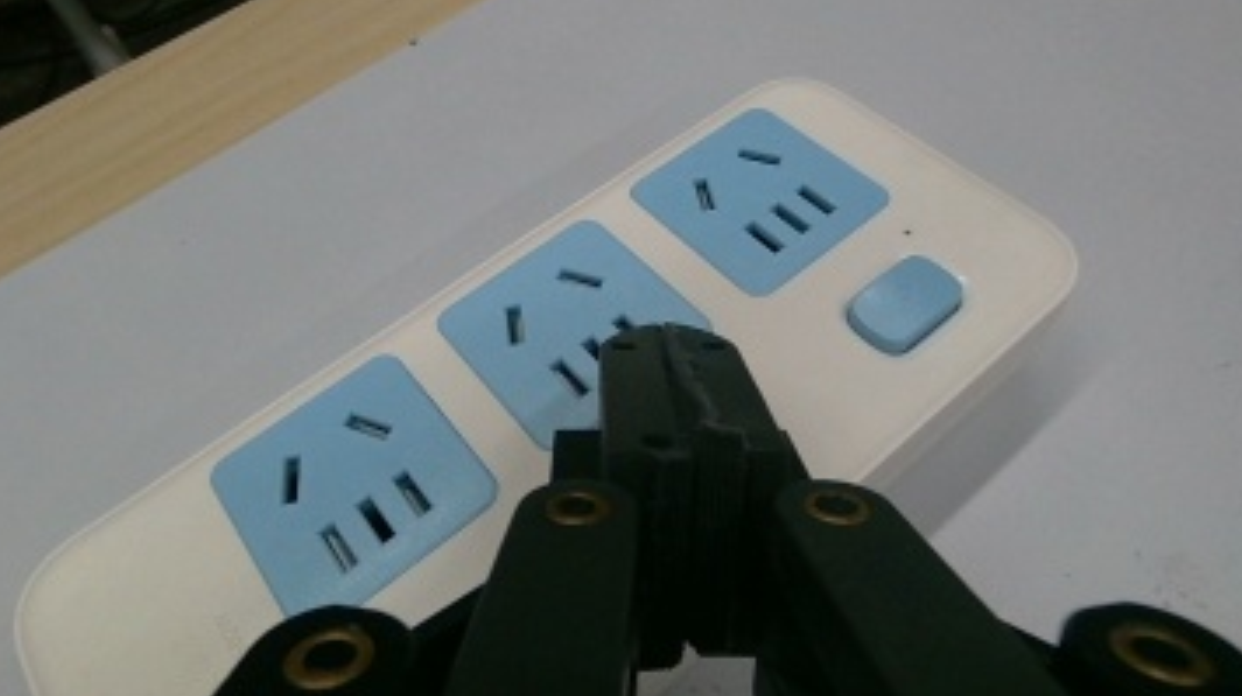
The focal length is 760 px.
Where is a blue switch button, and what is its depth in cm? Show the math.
Location: (907, 302)
Edge pixels: (883, 277), (930, 333)
Size in pixels = √((930 − 883)² + (333 − 277)²) = 73 px
True size ≈ 1.2 cm
Distance from the camera = focal length × true size / size in pixels = 760 × 1.2 / 73 = 12.5 cm
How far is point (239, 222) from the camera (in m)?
0.185
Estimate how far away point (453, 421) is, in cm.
11.7
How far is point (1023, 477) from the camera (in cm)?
13.6
